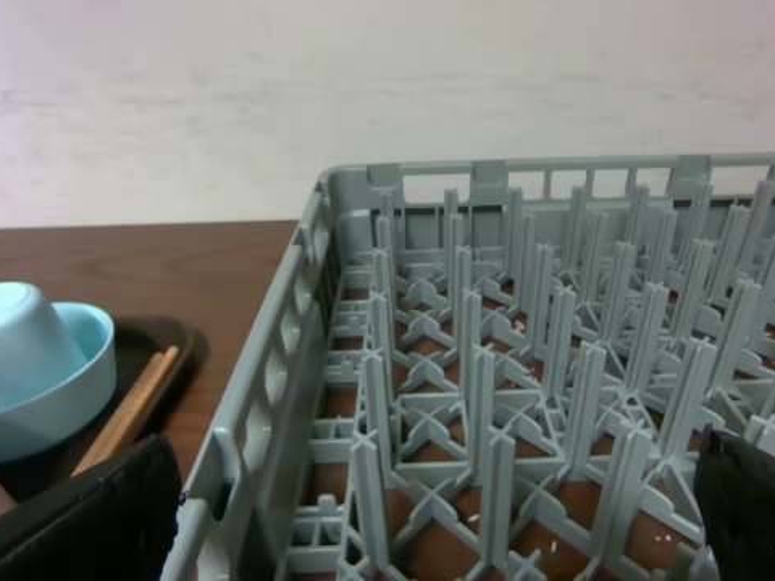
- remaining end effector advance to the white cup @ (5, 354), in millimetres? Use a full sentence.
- Along the tool axis, the white cup @ (5, 354) sits beyond the tool tip by 173mm.
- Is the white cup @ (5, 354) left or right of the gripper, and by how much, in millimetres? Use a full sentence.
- Measured left/right from the fingertips, the white cup @ (5, 354) sits 234mm left.
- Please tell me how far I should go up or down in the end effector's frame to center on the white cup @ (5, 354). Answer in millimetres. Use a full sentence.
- In the end effector's frame, the vertical correction needed to align with the white cup @ (5, 354) is 81mm down.
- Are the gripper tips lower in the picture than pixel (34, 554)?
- No.
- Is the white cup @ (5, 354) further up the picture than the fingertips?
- Yes.
